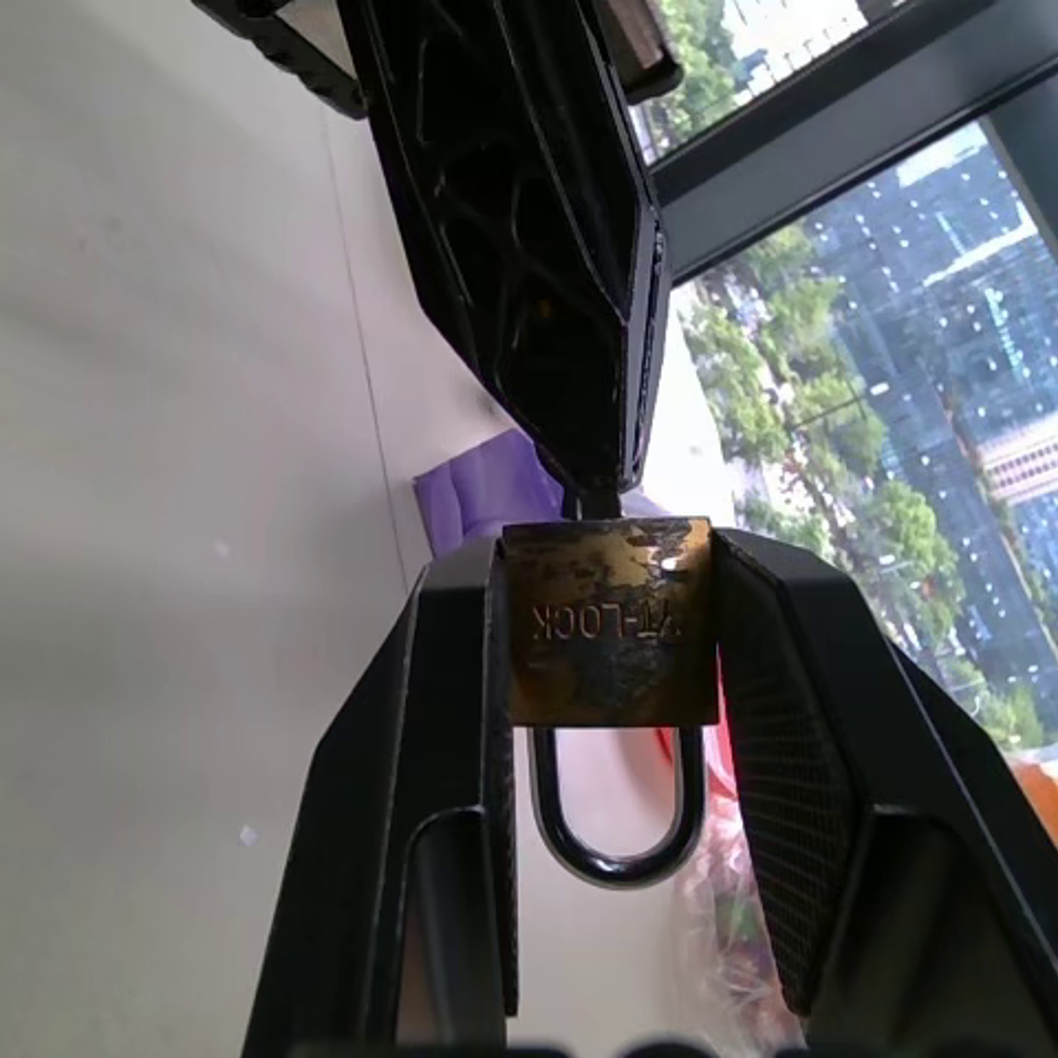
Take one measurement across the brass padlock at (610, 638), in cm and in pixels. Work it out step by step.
Real span: about 2.3 cm
Edges: (606, 520), (614, 725)
Span in the image = sqrt((614 - 606)^2 + (725 - 520)^2) = 205 px
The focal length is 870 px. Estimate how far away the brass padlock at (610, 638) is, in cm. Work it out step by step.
Distance from the camera = focal length * real span / span in the image = 870 * 2.3 / 205 = 9.8 cm
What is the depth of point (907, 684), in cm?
6.6
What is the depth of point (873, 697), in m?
0.065
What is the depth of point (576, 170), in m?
0.095
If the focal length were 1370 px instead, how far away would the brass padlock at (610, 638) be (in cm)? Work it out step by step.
Distance from the camera = focal length * real span / span in the image = 1370 * 2.3 / 205 = 15.4 cm
